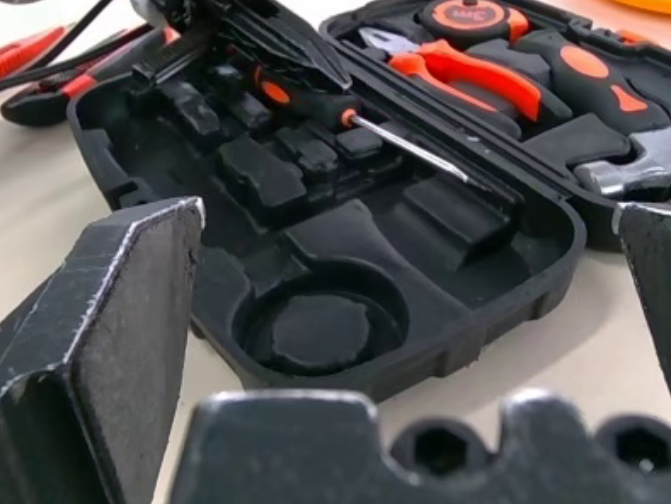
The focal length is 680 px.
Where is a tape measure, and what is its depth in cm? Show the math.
Pixel: (464, 17)
Edges: (424, 25), (520, 12)
Span in pixels = sqrt((520 - 424)^2 + (25 - 12)^2) = 97 px
Physical span ≈ 6.3 cm
Depth = focal length * physical span / span in pixels = 680 * 6.3 / 97 = 44.2 cm
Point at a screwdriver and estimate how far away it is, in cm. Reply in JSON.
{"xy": [334, 111], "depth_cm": 33.7}
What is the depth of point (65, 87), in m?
0.381
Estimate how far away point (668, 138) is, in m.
0.314
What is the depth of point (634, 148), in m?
0.312
